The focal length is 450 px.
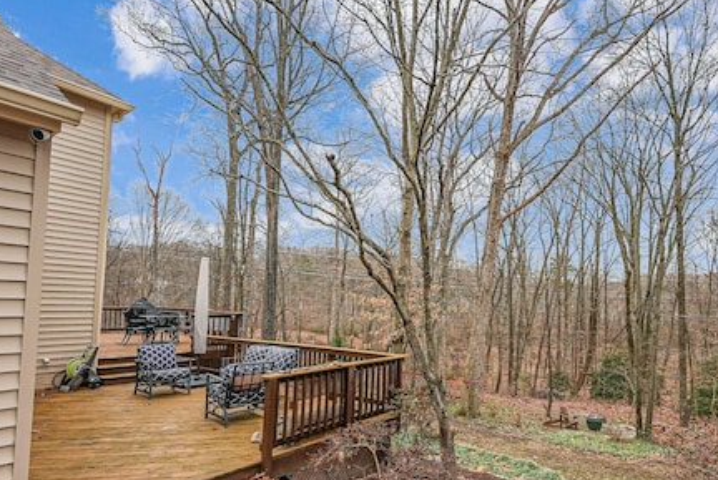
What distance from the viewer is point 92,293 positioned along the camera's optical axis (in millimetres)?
8174

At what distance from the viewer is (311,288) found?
25830 millimetres

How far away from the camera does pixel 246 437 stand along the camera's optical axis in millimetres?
5292

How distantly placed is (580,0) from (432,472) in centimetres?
604

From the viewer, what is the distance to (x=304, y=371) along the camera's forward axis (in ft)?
16.3

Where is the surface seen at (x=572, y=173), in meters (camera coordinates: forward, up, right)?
(15.48, 2.35, 7.72)

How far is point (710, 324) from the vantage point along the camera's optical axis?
52.6ft

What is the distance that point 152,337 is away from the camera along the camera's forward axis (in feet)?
34.3

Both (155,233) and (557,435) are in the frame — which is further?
(155,233)

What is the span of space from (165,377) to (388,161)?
8.32m

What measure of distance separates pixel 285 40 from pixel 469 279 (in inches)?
524

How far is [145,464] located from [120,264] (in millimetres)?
22331

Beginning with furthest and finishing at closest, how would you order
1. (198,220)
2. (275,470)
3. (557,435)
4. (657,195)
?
(198,220) → (657,195) → (557,435) → (275,470)

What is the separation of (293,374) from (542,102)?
5152mm

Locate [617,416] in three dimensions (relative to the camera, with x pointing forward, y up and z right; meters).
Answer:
(13.58, -5.96, 8.74)

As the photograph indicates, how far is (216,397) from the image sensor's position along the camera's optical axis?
5.96m

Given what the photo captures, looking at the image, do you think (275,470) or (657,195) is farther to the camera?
(657,195)

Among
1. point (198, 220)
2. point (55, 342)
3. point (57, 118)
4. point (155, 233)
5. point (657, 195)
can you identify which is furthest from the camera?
point (198, 220)

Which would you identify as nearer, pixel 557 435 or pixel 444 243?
pixel 557 435

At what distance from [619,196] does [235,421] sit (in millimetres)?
12802

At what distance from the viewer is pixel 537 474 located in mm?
6370

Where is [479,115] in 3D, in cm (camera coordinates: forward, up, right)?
(1140, 311, 313)

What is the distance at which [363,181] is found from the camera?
48.1 ft
